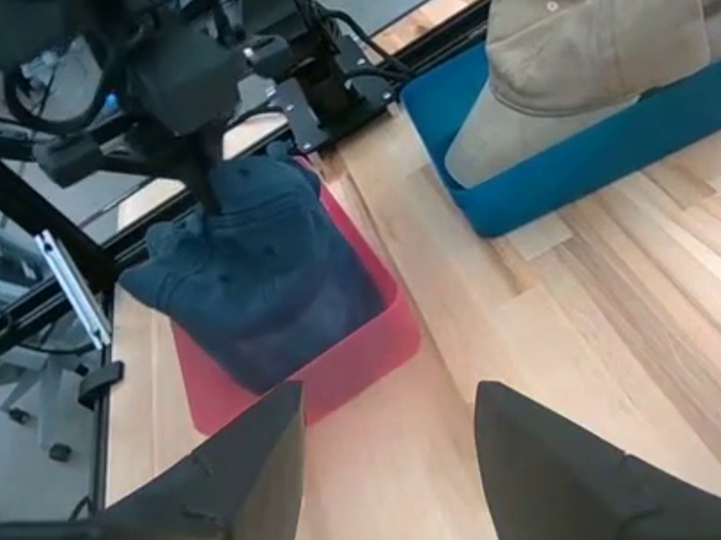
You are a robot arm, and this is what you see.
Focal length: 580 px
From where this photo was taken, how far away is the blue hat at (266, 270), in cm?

44.8 centimetres

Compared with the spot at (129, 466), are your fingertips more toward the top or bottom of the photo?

top

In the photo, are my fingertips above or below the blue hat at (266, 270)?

below

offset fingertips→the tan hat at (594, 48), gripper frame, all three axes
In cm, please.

16.2 centimetres to the right, 8.5 centimetres up, 33.0 centimetres forward

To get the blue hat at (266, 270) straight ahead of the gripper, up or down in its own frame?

down

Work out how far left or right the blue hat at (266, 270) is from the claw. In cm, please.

6.9 centimetres to the left

